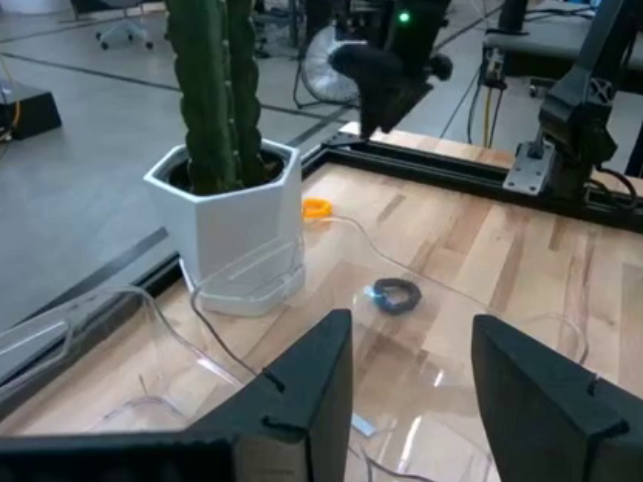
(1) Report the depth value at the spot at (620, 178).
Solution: 68.0 cm
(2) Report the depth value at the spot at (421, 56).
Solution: 51.6 cm
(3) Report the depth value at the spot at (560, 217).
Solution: 65.4 cm
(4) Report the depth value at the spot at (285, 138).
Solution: 310.3 cm
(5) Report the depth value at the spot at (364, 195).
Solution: 71.2 cm
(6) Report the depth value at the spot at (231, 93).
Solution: 42.7 cm
